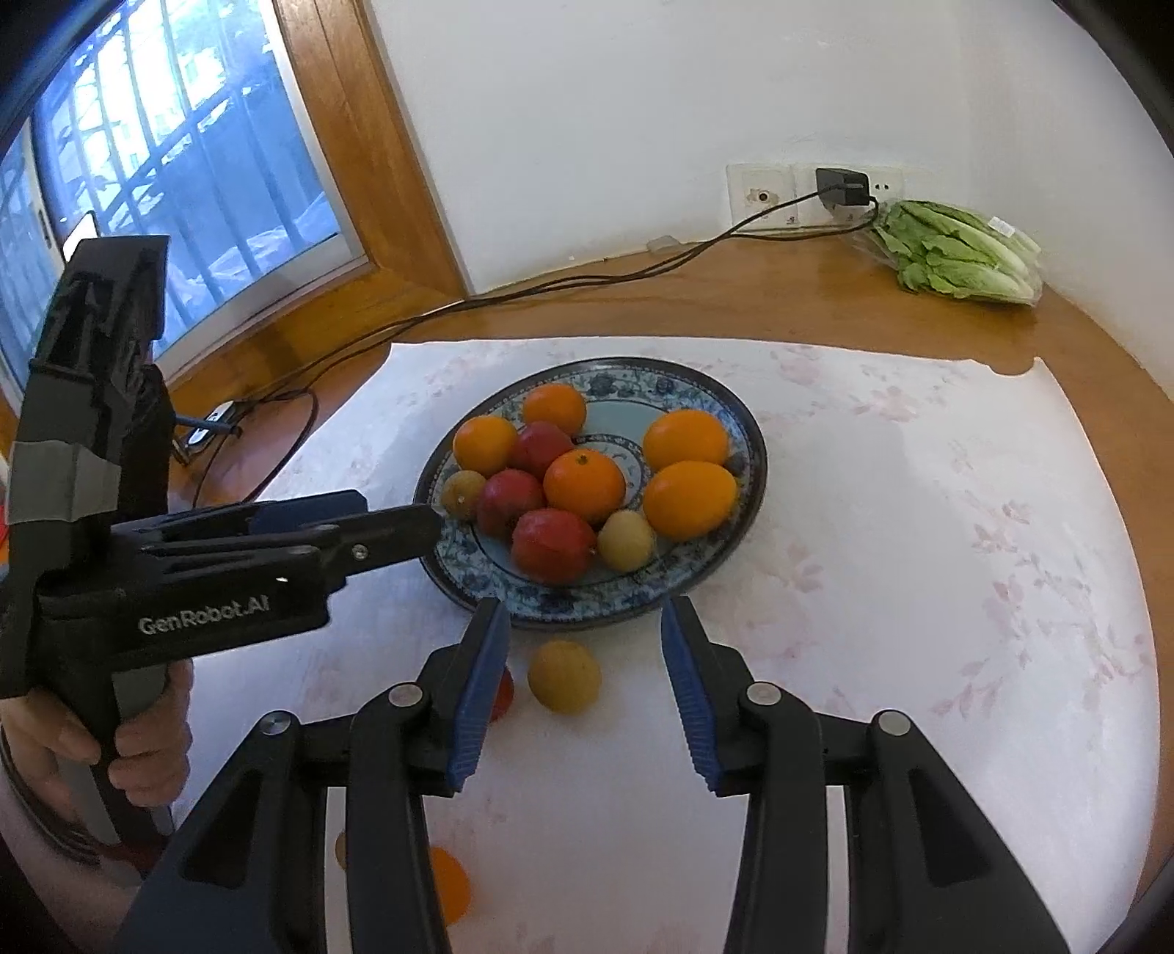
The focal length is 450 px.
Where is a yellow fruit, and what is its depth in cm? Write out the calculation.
Position in the image: (690, 498)
Edges: (644, 513), (736, 483)
Size in the image = √((736 - 644)² + (513 - 483)²) = 97 px
Real size ≈ 3.9 cm
Distance from the camera = focal length × real size / size in the image = 450 × 3.9 / 97 = 18.1 cm
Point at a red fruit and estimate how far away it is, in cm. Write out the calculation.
Position in the image: (552, 551)
Edges: (512, 539), (592, 555)
Size in the image = √((592 - 512)² + (555 - 539)²) = 82 px
Real size ≈ 3.2 cm
Distance from the camera = focal length × real size / size in the image = 450 × 3.2 / 82 = 17.6 cm
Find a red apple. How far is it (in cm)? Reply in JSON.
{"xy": [540, 445], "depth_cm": 21.5}
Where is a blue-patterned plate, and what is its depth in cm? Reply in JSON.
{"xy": [629, 392], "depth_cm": 26.3}
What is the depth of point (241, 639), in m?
0.078
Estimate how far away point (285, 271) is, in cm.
50.8
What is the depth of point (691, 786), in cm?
12.8
